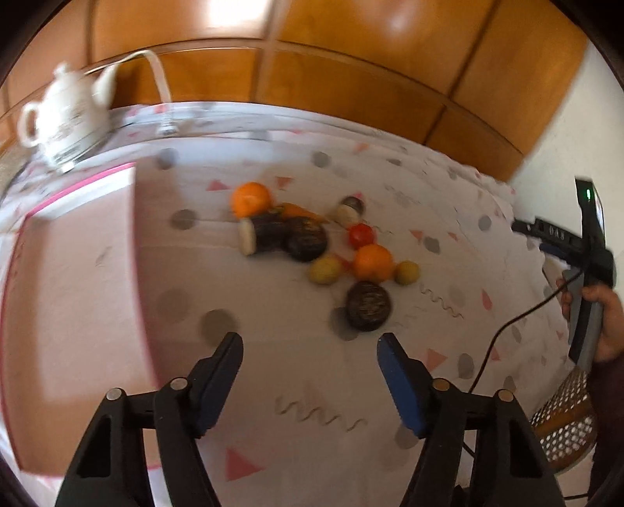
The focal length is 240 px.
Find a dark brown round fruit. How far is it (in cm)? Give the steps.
Position in the image: (369, 305)
Edges: (365, 331), (372, 282)
Span in the image = √((372 − 365)² + (331 − 282)²) = 49 px
True span ≈ 4.3 cm
Distance from the camera = focal length × true span ÷ span in the image = 240 × 4.3 ÷ 49 = 21.1 cm
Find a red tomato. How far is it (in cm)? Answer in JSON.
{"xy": [360, 233], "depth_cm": 24.6}
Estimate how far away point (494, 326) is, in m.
0.25
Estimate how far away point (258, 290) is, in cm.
19.8
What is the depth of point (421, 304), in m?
0.24
